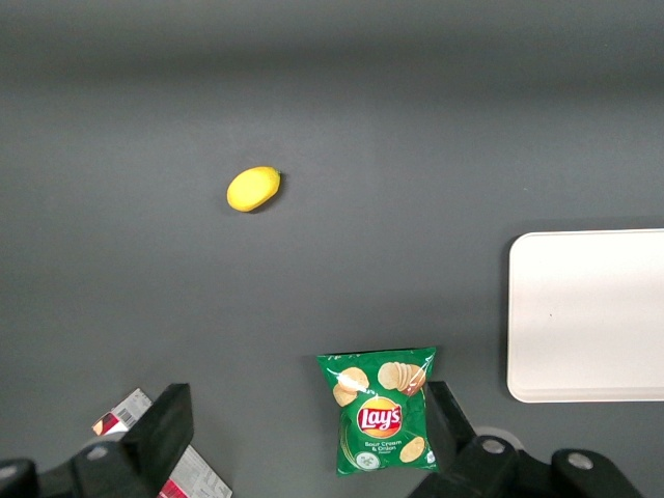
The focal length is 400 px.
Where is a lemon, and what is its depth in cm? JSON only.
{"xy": [253, 189], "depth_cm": 55.2}
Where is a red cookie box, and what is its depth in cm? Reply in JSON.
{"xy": [197, 477], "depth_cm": 61.0}
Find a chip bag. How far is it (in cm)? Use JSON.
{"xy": [382, 408], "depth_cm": 55.0}
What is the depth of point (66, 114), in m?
0.584
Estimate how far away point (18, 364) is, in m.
0.636
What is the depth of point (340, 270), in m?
0.596
